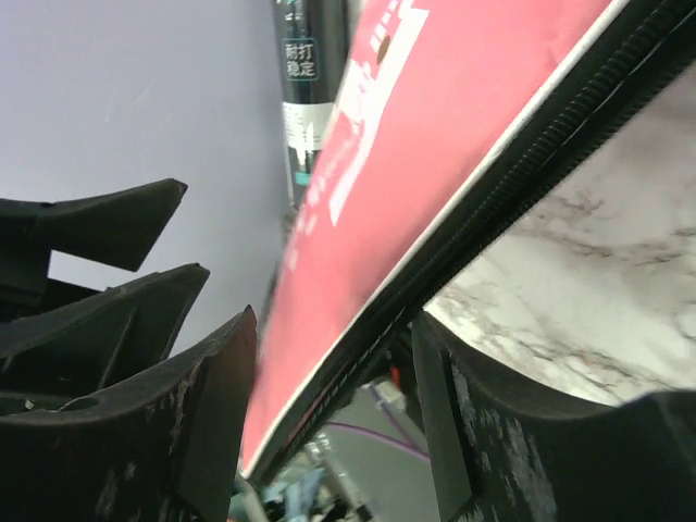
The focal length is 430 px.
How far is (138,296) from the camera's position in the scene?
197 millimetres

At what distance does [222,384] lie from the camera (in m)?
0.107

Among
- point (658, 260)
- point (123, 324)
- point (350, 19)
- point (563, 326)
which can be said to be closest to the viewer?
point (123, 324)

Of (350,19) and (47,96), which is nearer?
(350,19)

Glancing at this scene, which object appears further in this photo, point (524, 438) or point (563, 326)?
point (563, 326)

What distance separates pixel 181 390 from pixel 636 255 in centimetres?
24.9

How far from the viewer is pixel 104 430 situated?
57mm

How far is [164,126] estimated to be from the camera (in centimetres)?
54.2

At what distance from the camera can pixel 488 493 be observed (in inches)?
2.72

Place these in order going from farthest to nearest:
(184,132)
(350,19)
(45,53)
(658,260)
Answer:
1. (184,132)
2. (45,53)
3. (350,19)
4. (658,260)

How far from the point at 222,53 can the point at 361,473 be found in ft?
2.421

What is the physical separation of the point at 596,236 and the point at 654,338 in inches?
2.62

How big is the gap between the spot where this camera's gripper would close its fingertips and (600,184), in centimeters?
18.6

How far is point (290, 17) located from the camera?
359 millimetres

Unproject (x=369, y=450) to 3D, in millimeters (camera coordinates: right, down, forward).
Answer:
(31, 319, 724)

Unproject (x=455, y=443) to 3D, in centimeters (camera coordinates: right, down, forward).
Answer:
(2.2, 3.8, 9.0)

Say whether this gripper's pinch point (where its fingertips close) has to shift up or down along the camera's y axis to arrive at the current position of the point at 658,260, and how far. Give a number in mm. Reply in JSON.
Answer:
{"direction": "up", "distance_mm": 21}

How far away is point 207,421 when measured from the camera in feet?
0.314

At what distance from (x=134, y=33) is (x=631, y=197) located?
520mm

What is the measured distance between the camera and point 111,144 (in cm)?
52.1

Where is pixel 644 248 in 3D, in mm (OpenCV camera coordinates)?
(161, -8, 231)

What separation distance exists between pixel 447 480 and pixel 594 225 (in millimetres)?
210

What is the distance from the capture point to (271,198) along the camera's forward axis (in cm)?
67.3

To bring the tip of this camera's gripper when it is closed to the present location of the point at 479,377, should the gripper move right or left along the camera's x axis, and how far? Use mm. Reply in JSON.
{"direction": "right", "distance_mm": 32}

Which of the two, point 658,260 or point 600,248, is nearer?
point 658,260

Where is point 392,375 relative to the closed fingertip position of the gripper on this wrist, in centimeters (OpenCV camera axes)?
(5.8, 12.2, 38.9)

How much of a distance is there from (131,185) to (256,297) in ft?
0.944
